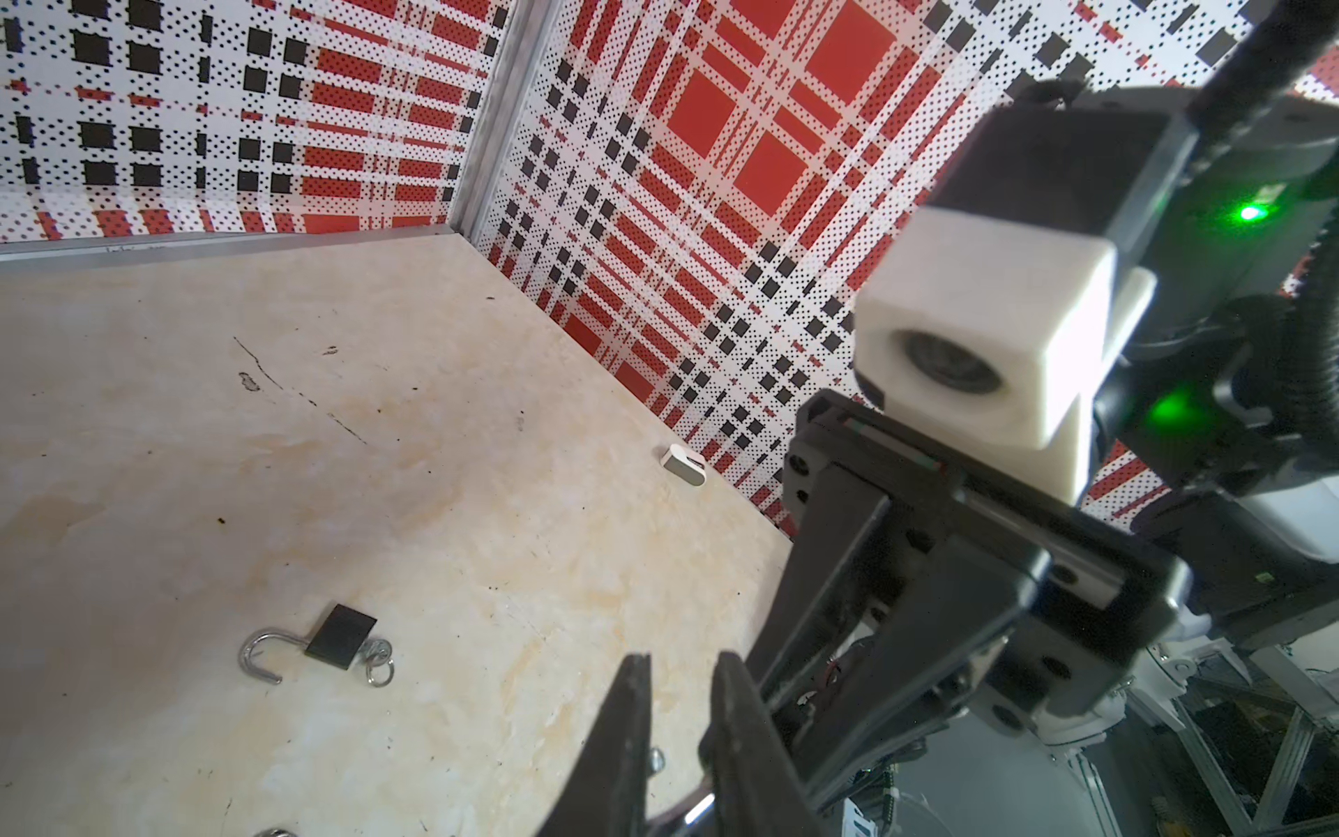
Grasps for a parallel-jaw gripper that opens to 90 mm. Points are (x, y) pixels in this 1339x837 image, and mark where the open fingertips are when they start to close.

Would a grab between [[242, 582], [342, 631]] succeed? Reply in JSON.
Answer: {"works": false, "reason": "finger_hits_object"}

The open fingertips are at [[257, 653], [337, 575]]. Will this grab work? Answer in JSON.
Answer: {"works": false, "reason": "misses"}

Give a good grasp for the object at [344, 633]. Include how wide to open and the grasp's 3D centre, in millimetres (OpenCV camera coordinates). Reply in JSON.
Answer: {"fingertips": [[329, 688], [377, 608]], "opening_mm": 53, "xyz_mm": [-223, 149, 323]}

